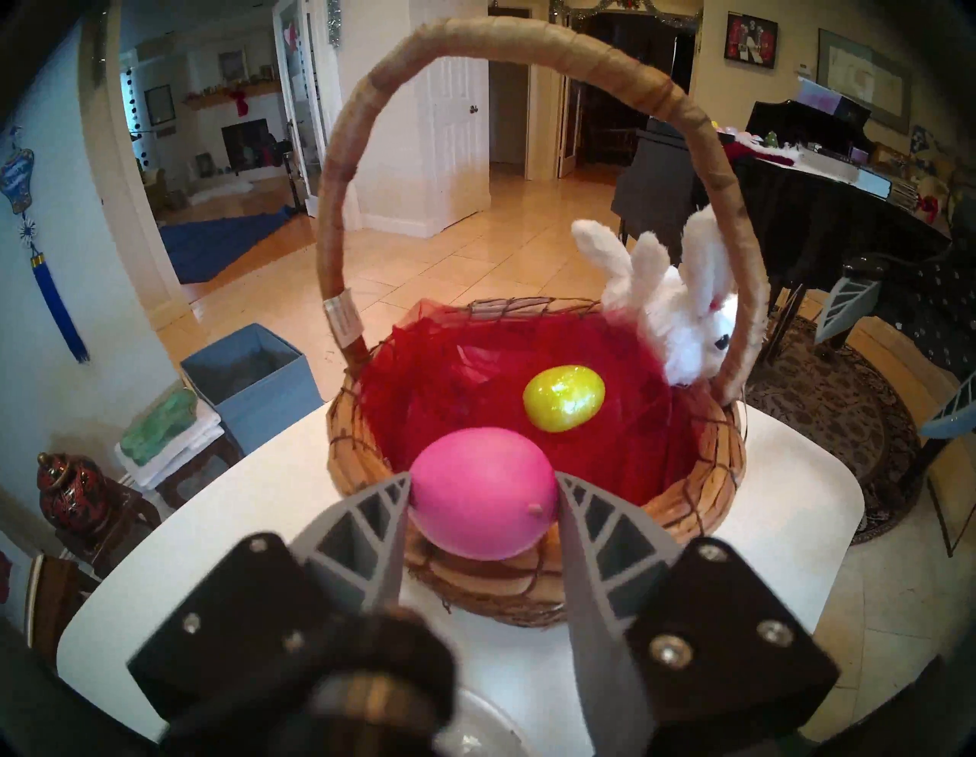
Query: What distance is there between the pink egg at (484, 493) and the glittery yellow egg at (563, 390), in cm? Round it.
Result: It's about 10 centimeters.
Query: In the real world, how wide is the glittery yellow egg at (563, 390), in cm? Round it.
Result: Something like 4 centimeters.
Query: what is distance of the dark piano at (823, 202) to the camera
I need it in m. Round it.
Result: The depth is 0.70 meters.
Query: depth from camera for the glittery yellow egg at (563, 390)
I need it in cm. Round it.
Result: I'd say 19 centimeters.
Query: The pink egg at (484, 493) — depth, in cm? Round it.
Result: About 11 centimeters.
